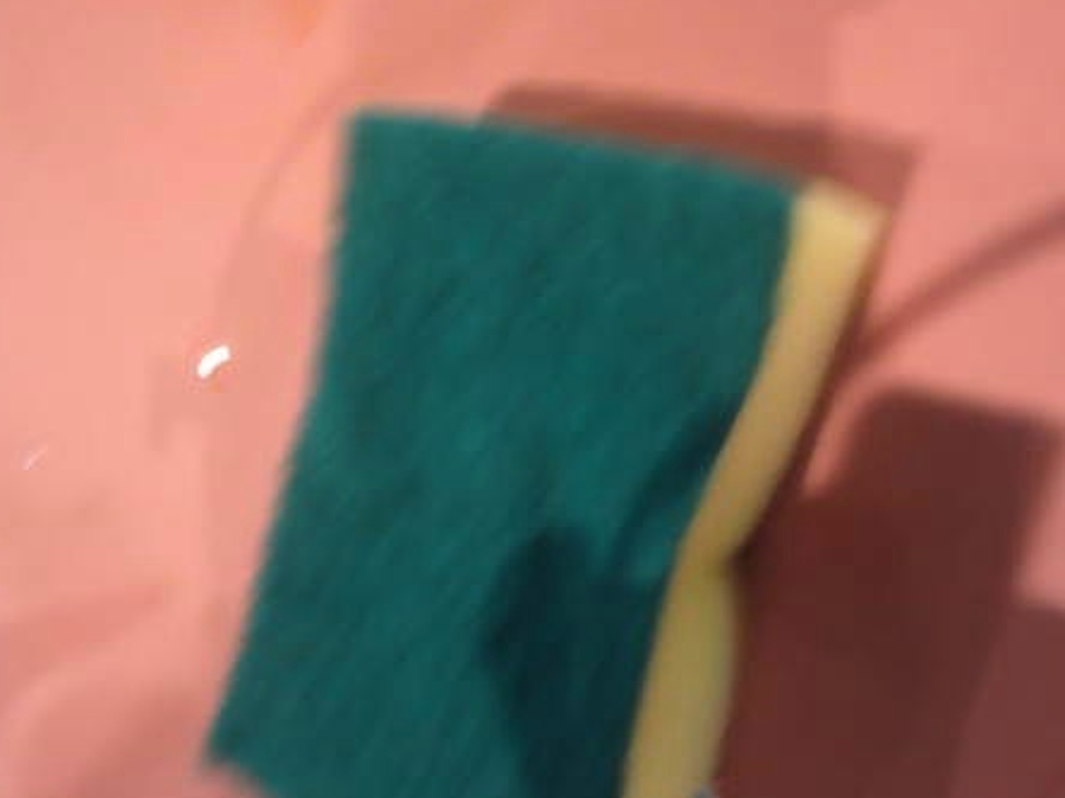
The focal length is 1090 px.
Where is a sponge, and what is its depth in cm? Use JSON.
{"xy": [478, 691], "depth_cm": 13.9}
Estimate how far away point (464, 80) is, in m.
0.180
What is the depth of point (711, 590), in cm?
13.6
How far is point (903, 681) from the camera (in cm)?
13.5
